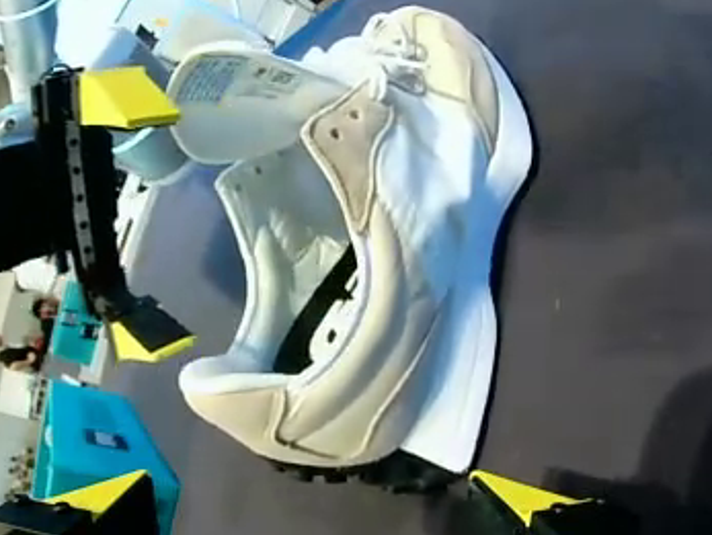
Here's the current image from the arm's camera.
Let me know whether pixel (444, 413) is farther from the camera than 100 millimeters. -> Yep
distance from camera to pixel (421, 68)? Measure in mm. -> 200
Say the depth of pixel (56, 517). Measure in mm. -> 55
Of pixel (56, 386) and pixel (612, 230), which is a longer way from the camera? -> pixel (56, 386)
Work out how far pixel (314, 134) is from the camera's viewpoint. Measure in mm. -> 151
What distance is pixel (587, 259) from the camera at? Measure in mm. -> 172
